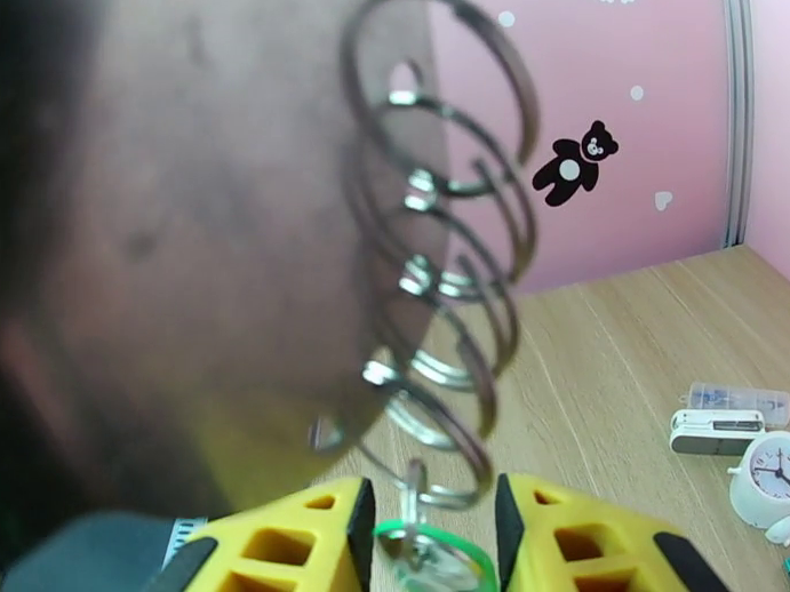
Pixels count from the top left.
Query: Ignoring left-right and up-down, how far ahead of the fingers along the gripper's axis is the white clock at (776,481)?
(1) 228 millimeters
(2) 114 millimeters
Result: (2) 114 millimeters
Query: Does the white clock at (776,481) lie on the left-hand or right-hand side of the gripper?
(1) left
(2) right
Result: (2) right
